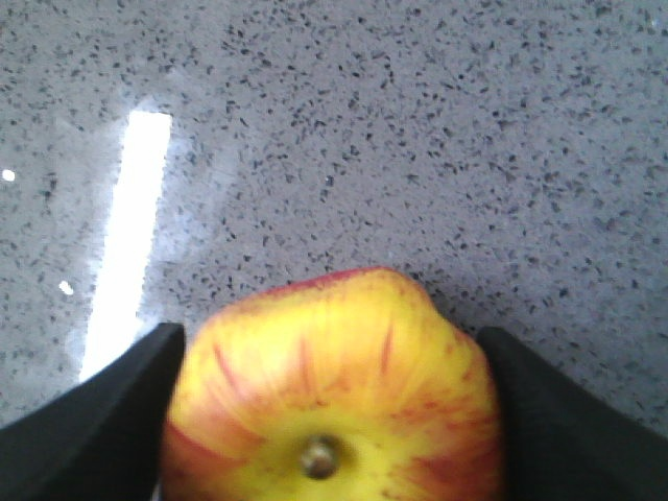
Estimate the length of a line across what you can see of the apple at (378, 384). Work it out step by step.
Physical size: about 5.7 cm
Edge pixels: (176, 384), (493, 384)
Size in pixels = 493 - 176 = 317 px
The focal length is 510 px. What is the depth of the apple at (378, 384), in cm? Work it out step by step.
Depth = focal length * physical size / size in pixels = 510 * 5.7 / 317 = 9.2 cm
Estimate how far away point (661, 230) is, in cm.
14.4
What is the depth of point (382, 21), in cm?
16.0
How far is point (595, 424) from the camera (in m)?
0.075
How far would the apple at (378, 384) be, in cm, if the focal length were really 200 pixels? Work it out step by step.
Depth = focal length * physical size / size in pixels = 200 * 5.7 / 317 = 3.6 cm
